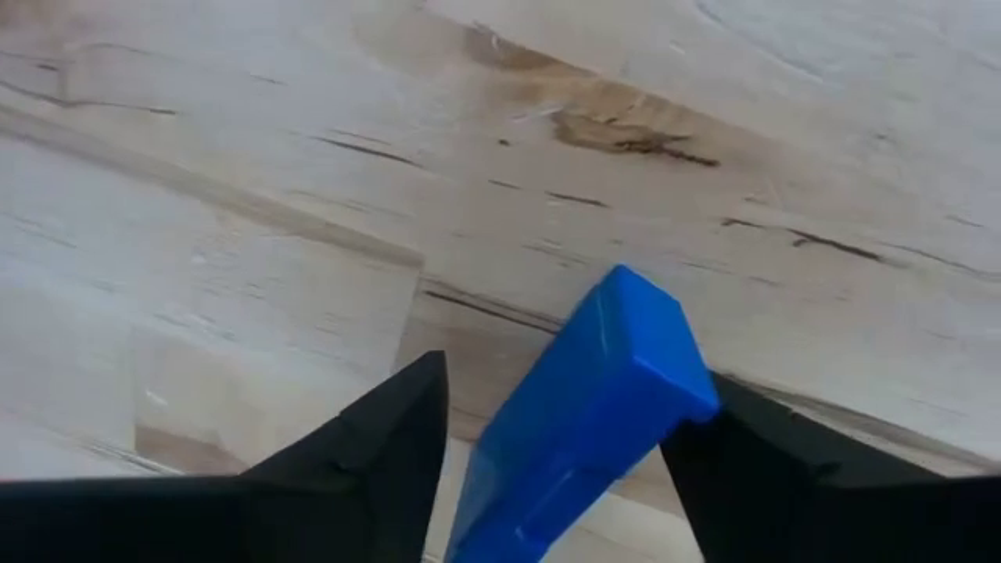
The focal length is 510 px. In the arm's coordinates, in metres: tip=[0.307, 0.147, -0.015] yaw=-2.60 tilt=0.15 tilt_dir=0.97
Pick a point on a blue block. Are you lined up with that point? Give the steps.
Blue block: at (617, 382)
Where the gripper would land: (560, 365)
Gap right in the image ≈ 0.009 m
Gap up in the image ≈ 0.018 m (as if seen from straight overhead; perspective puts the point's pixel below the landing spot)
Image right, in the arm's axes = (cos(yaw), sin(yaw)) = (cos(-2.60), sin(-2.60)) = (-0.857, -0.516)
Image up, in the arm's axes = (-sin(yaw), cos(yaw)) = (0.516, -0.857)
Move = gap right × image right + gap up × image up = 0.009 × (-0.857, -0.516) + 0.018 × (0.516, -0.857) = (0.002, -0.020) m
Target = tip + move = (0.307, 0.147) + (0.002, -0.020) = (0.309, 0.127) m
Length of the move = √(0.002² + (-0.020)²) = 0.02010 m
Lined up (within 0.02 m)? 0.02010 ≥ 0.02, so no
